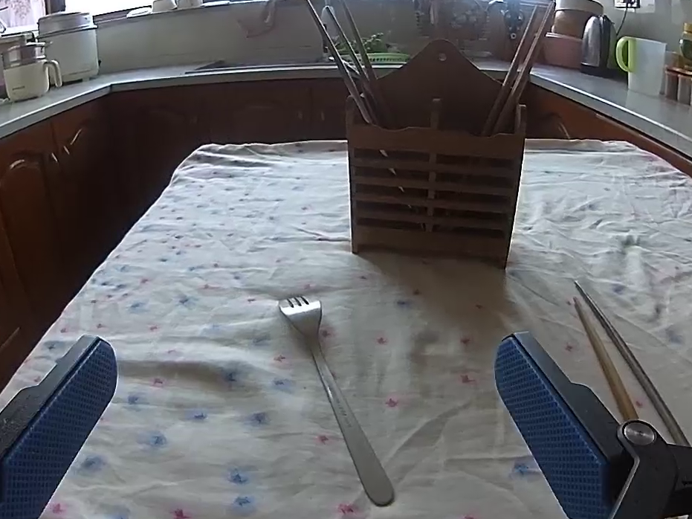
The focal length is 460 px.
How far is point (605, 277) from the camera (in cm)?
33.4
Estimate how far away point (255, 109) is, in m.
1.461
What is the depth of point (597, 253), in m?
0.371
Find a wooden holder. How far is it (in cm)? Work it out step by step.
Location: (426, 191)
Opposite edges: (349, 182), (519, 186)
Size in pixels = √((519 - 349)² + (186 - 182)²) = 170 px
Physical size ≈ 14.2 cm
Depth = focal length × physical size / size in pixels = 460 × 14.2 / 170 = 38.4 cm
